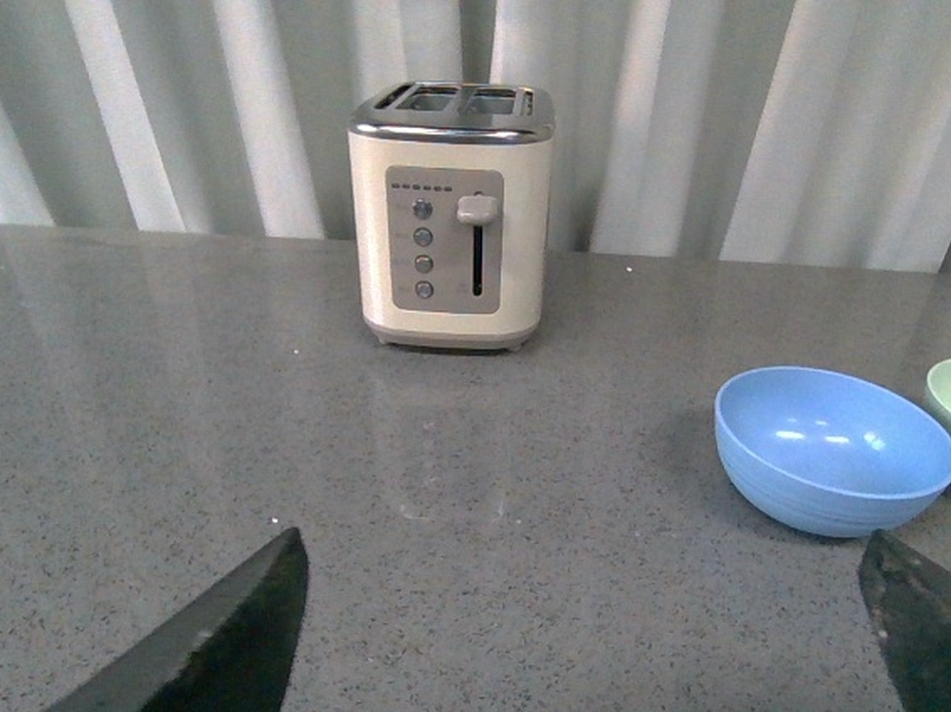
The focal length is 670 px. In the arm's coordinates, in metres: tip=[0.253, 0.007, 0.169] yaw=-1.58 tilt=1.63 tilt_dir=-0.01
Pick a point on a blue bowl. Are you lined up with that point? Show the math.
Blue bowl: at (824, 449)
Where the gripper would land if lowered vertically: below the image
Offset right in the image ≈ 0.195 m
Offset up in the image ≈ 0.294 m
Image right, in the arm's axes = (cos(yaw), sin(yaw)) = (cos(-1.58), sin(-1.58)) = (-0.009, -1.000)
Image up, in the arm's axes = (-sin(yaw), cos(yaw)) = (1.000, -0.009)
Move = offset right × image right + offset up × image up = 0.195 × (-0.009, -1.000) + 0.294 × (1.000, -0.009) = (0.292, -0.198) m
Target = tip + move = (0.253, 0.007) + (0.292, -0.198) = (0.545, -0.191) m
Length of the move = √(0.292² + (-0.198)²) = 0.353 m
Lined up (within 0.02 m)? 0.353 ≥ 0.02, so no
